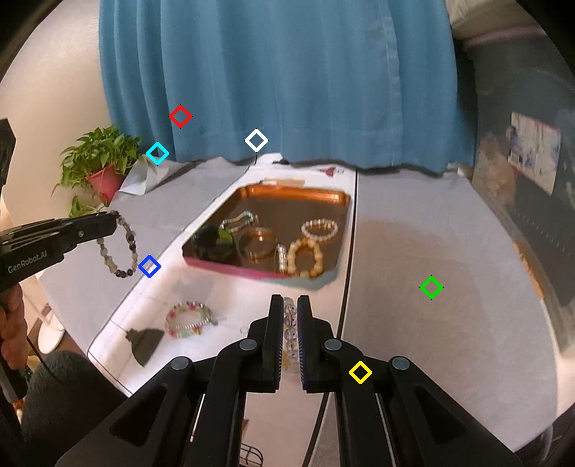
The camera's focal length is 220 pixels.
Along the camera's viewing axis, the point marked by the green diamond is 24 cm out.
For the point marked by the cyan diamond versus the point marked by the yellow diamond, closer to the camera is the point marked by the yellow diamond.
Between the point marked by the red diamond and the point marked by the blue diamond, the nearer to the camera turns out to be the point marked by the blue diamond.
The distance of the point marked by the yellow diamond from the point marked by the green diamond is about 25 cm.
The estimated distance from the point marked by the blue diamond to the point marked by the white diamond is 50 cm.
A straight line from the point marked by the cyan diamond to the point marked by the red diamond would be 20 cm long.
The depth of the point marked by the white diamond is 65 cm.
